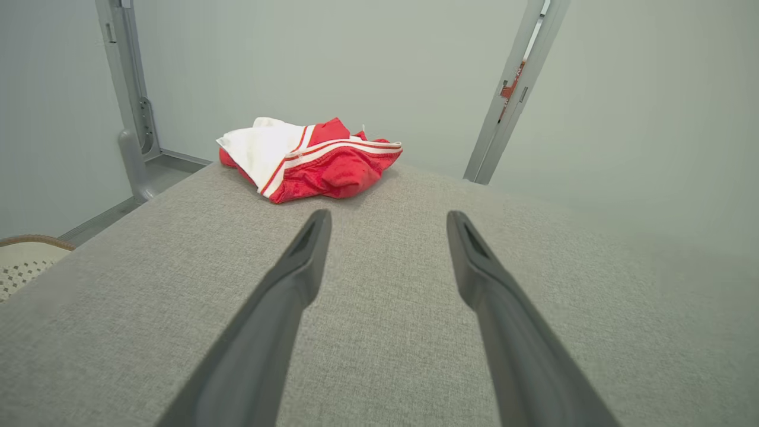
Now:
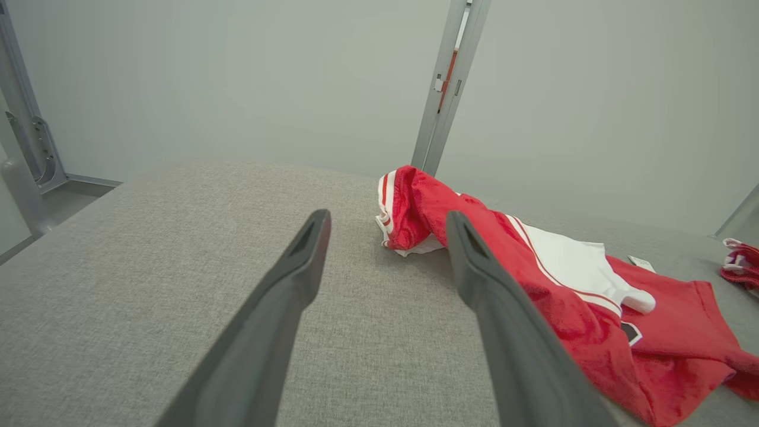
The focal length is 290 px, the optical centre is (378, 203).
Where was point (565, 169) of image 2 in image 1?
[628, 187]
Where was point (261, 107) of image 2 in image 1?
[334, 103]
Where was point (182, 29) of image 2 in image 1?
[274, 29]
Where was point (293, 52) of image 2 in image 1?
[369, 54]
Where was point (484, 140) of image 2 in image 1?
[544, 149]
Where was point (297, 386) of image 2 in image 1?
[378, 321]
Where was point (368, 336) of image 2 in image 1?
[435, 295]
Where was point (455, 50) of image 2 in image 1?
[523, 61]
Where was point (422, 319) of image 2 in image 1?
hidden
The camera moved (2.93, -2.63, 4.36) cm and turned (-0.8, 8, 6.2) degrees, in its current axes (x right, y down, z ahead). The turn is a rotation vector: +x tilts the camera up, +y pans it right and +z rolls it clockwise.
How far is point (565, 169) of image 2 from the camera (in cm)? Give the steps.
Same point in image 1: (628, 187)
Lens distortion: small
Corrected for the turn = (628, 187) rotated by (0.8, -8, -6.2) degrees = (562, 162)
Shift in y = 162 - 169 = -7 px, too small to triangulate
Estimated depth ≈ 75.6 cm
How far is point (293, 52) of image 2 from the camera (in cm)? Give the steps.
Same point in image 1: (369, 54)
Lens distortion: small
Corrected for the turn = (369, 54) rotated by (0.8, -8, -6.2) degrees = (311, 50)
Shift in x = 311 - 293 = 18 px
Pixels from centre = 311 - 378 = -67 px
Depth = (focal length × move right - pixels from centre × move ahead) / shift = (290 × 2.93 - (-67) × 4.36) / 18 = (849.7 - (-292.12)) / 18 = 1141.82 / 18 = 63.4 cm
